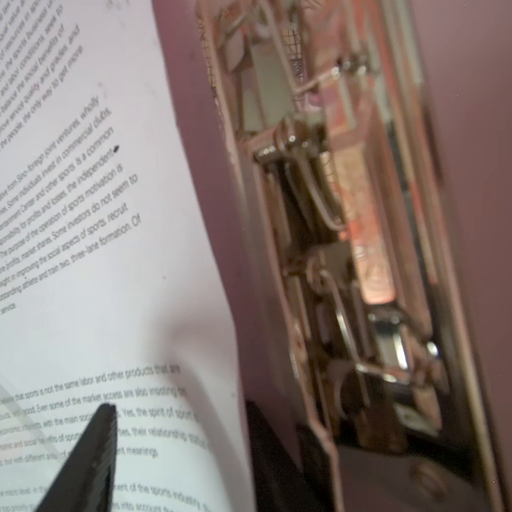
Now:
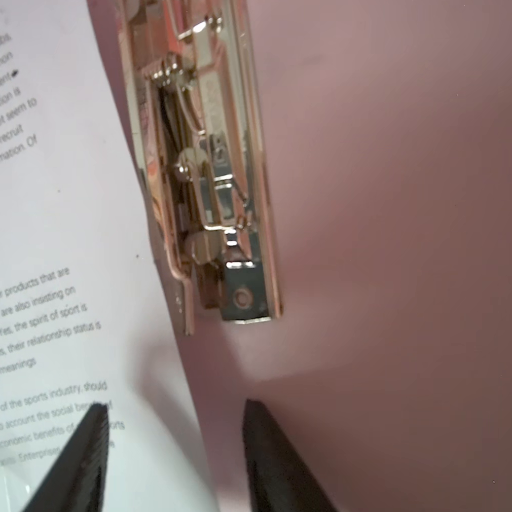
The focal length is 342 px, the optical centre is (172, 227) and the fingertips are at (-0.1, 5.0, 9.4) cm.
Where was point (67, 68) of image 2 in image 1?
[160, 139]
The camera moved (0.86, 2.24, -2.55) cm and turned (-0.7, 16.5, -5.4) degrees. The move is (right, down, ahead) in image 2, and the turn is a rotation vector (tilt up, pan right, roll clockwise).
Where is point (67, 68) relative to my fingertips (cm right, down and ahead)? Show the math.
In image 1: (160, 139)
Lens distortion: small, but non-square pixels can throw off triangulation
Depth ~ 10.2 cm
Right of the camera ~ -3.1 cm
Down from the camera ~ -4.4 cm
From the fingertips = (right, down, depth) - fingertips = (-3.1, -4.4, 10.2) - (-0.1, 5.0, 9.4) = (-3.0, -9.4, 0.8) cm
If I closed now, would that point be between the fingertips? no
